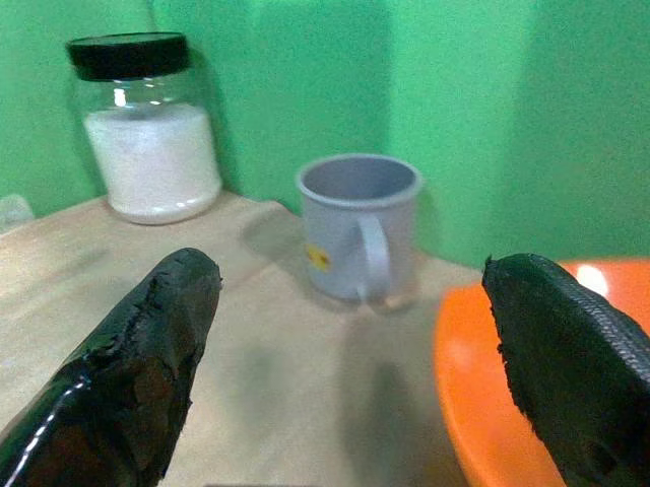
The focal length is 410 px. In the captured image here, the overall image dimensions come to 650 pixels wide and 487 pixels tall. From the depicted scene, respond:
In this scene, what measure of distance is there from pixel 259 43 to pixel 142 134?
128 mm

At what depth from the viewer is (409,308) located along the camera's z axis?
0.275 meters

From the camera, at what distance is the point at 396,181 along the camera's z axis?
11.43 inches

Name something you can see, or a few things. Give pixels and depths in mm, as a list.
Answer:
- grey mug [362, 225]: 245 mm

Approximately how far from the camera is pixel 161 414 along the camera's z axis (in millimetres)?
67

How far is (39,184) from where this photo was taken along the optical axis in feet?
1.307

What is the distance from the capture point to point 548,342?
0.239ft

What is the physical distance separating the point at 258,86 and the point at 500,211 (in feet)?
0.761

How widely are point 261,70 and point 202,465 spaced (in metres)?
0.302

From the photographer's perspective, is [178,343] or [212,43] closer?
[178,343]

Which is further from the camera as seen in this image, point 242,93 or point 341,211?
point 242,93

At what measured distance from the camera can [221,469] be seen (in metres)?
0.191

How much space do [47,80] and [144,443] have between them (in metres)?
0.430

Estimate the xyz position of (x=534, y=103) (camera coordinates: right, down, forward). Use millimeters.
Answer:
(123, -79, 241)

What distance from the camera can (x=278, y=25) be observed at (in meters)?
0.326

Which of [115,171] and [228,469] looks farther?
[115,171]

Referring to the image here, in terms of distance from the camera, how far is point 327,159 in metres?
0.306

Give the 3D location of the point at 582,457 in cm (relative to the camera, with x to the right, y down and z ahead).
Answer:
(4.2, 3.5, 6.7)
